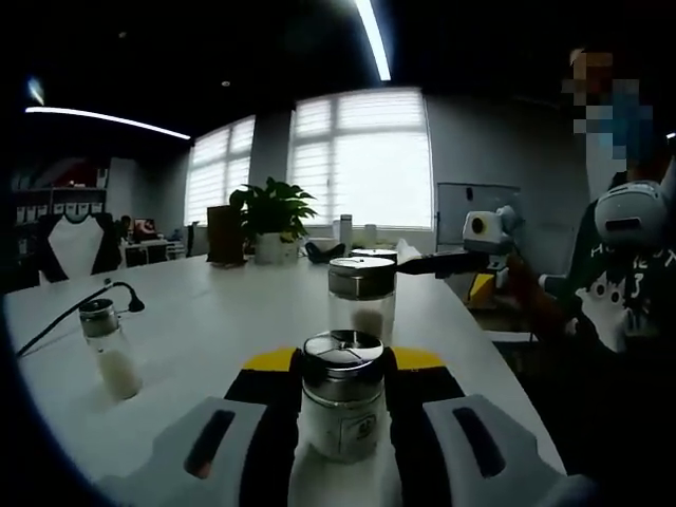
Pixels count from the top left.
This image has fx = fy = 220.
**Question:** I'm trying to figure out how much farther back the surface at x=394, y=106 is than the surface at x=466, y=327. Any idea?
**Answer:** 1.88 metres.

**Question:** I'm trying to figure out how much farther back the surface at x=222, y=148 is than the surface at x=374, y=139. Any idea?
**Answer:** 0.68 metres.

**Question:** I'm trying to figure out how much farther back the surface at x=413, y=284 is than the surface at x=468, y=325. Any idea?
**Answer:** 0.28 metres.

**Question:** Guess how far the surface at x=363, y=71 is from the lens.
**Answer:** 2.08 metres.

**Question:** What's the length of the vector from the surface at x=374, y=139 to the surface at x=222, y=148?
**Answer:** 2.48 metres.

